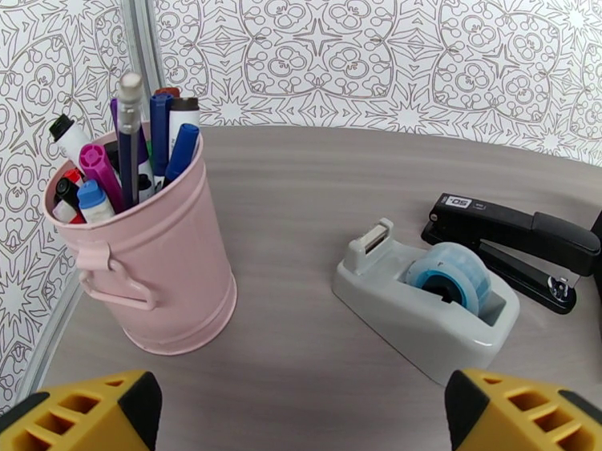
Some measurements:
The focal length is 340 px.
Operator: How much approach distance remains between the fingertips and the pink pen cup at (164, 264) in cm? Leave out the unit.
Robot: 6.8
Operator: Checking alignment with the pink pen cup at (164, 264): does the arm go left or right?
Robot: left
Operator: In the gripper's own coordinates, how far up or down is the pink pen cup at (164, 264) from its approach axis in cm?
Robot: 0.4 up
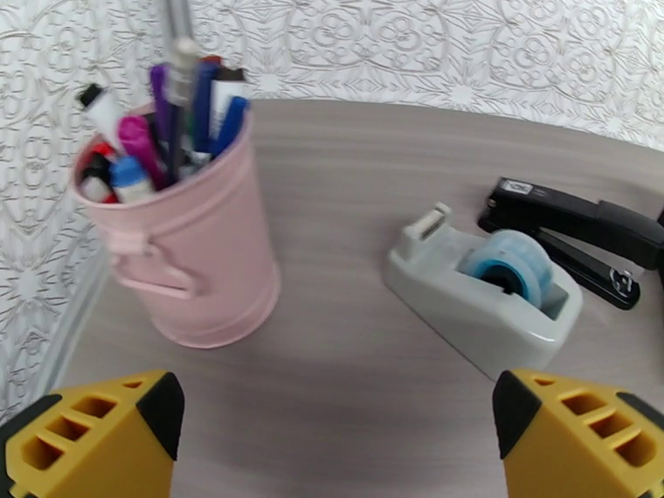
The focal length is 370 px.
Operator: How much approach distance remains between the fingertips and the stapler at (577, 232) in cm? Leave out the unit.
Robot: 12.6
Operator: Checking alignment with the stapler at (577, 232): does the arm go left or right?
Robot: right
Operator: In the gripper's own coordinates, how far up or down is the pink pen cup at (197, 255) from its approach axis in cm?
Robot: 0.5 up
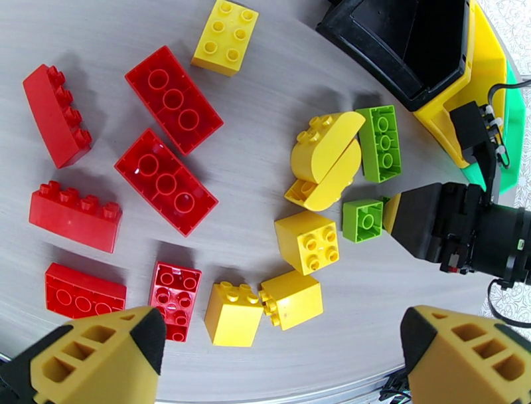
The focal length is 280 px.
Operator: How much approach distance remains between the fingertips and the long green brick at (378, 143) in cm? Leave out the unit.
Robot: 16.2
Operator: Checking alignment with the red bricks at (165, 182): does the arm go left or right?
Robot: left
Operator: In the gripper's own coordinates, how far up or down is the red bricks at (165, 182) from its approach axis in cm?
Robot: 1.7 up
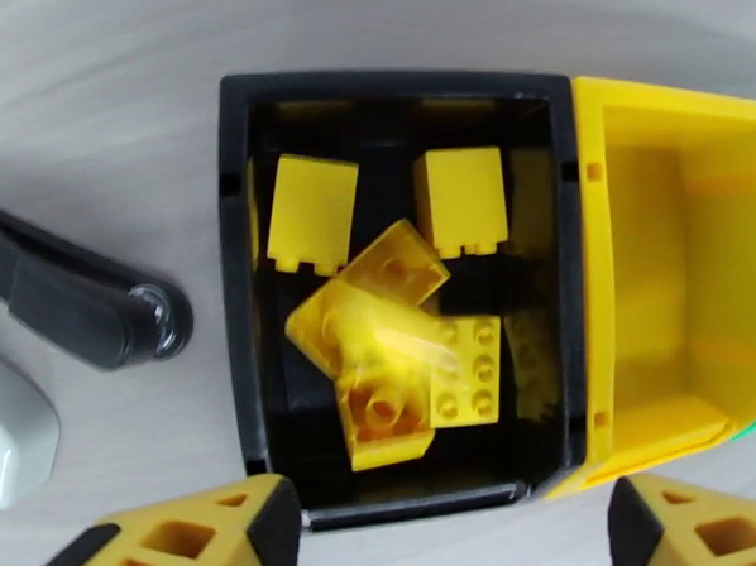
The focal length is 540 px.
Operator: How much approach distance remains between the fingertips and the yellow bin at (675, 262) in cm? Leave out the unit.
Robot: 18.4
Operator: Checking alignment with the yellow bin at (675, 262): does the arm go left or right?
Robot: right
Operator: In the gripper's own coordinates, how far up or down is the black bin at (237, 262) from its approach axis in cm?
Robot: 1.3 up
